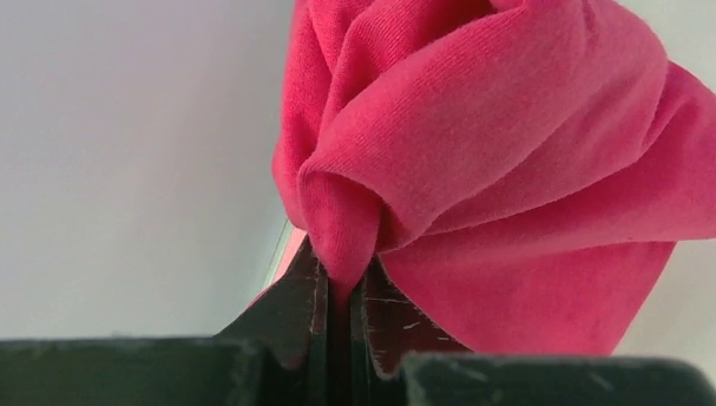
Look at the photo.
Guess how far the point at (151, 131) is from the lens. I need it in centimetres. 37.7 cm
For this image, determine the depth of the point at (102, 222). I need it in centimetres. 37.0 cm
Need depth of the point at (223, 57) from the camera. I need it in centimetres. 40.6 cm
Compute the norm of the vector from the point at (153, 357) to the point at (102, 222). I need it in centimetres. 38.1 cm
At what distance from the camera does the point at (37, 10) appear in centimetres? 29.3 cm
